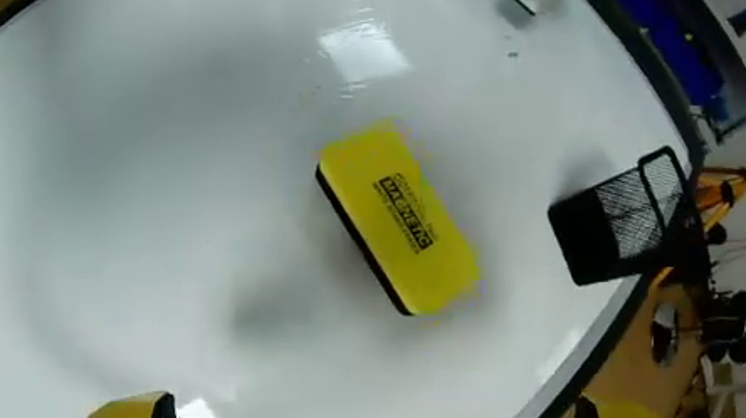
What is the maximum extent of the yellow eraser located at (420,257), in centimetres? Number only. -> 10.9
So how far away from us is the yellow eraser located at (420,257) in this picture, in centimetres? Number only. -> 19.2
